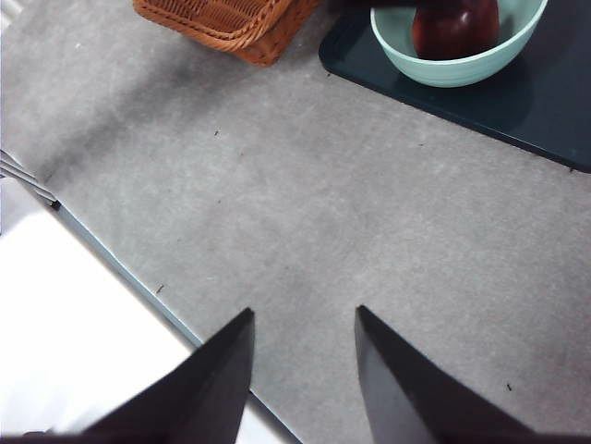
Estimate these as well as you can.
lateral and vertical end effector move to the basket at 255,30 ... left by 1.6 inches, then up by 3.7 inches
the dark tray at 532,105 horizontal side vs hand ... right
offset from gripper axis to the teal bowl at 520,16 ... right by 6.3 inches, then up by 4.0 inches
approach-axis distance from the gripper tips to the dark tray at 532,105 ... 8.3 inches
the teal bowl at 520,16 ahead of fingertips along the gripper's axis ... 9.2 inches
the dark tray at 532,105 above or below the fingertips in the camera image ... above
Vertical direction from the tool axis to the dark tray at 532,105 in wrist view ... up
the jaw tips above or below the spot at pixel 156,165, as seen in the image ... below
